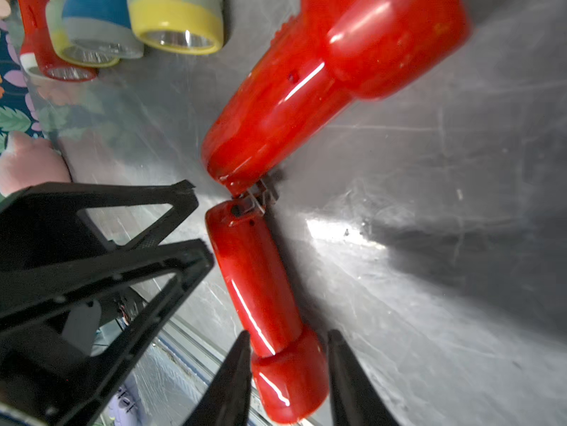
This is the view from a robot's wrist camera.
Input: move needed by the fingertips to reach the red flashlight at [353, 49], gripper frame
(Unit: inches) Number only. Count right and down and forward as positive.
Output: [0.7, -3.7, 0.6]
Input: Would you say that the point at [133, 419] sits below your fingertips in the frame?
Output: yes
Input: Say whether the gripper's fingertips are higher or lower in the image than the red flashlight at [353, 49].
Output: lower
